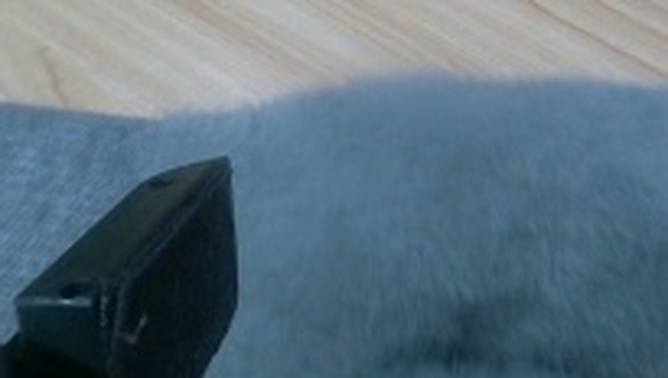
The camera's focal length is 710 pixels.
Quick one: depth of the spot at <288, 210> in cm? Just the number.

15.9

How far does the mitten at <464, 272> lie from the point of view of this shot in cm? Just the number.

14.5

The spot at <180, 184> vs the spot at <522, 320>, which is nearer the lens?

spot at <180, 184>

The spot at <141, 105> is how far from the camera in cm? Just the number.

21.5

closest to cam between the spot at <627, 360> and the spot at <171, 281>?

spot at <171, 281>

